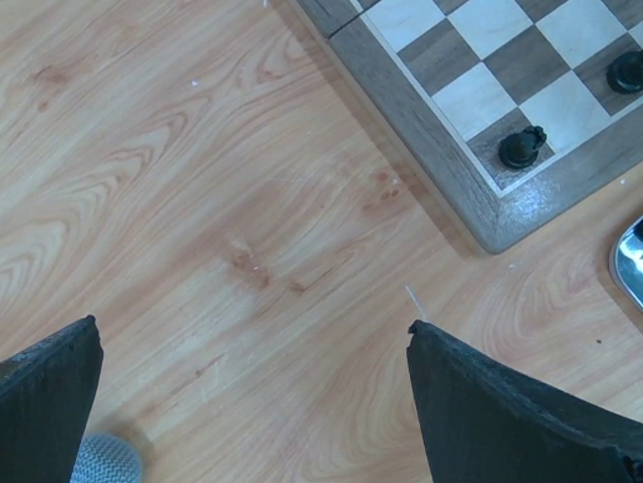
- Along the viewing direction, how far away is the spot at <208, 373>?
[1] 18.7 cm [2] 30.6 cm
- 2
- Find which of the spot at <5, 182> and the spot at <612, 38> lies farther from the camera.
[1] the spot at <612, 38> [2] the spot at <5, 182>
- 2
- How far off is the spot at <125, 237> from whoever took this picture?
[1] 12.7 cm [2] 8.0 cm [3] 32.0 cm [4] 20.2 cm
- 3
